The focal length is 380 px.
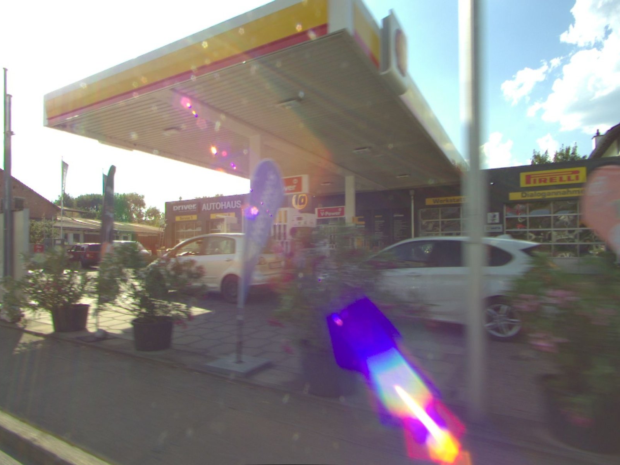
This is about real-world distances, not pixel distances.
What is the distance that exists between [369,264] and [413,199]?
1959 centimetres

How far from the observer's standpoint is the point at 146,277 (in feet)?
14.2

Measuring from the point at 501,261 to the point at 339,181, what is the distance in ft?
46.3

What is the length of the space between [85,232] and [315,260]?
47385mm

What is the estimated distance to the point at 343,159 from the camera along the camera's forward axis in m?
15.2

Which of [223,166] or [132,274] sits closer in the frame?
[132,274]

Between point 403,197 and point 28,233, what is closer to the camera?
point 28,233

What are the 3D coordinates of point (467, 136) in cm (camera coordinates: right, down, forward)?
(114, -67, 285)

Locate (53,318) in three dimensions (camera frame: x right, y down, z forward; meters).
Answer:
(-4.68, 1.51, 6.67)

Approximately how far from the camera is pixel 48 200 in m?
45.7

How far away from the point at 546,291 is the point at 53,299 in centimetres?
596

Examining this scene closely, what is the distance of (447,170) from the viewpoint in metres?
18.0

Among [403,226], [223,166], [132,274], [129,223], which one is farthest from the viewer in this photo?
[129,223]

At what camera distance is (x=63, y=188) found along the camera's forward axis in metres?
28.5

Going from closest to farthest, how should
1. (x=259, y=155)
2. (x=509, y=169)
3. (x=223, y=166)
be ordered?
(x=259, y=155), (x=223, y=166), (x=509, y=169)

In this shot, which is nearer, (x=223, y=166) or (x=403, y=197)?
(x=223, y=166)

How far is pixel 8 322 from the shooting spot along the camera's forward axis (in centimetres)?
605

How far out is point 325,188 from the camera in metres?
22.3

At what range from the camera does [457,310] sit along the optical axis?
20.3ft

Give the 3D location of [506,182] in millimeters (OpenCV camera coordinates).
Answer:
(9804, -2393, 19703)

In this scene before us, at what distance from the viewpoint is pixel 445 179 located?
2015 cm

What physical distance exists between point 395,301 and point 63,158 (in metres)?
30.8

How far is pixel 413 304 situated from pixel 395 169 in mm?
11743
